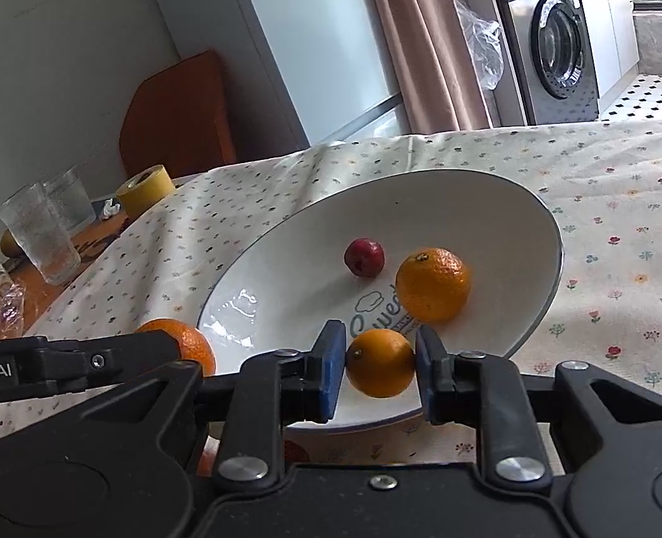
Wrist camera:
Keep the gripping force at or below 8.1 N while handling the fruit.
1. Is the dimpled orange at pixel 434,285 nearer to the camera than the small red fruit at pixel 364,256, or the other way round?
dimpled orange
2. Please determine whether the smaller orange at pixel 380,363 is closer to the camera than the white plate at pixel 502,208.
yes
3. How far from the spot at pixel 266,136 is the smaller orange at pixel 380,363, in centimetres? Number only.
110.8
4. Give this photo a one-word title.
Fruit
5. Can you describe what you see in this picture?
My gripper's fingers are around an orange fruit over a white dish that also holds another orange and a small red fruit, on a flower-patterned cloth with a washing machine in the background.
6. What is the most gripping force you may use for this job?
8.1 N
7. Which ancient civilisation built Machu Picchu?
Machu Picchu was built by the Inca.
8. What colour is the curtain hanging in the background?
Dusty pink
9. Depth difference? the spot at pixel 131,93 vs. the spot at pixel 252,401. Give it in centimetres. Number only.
119.5
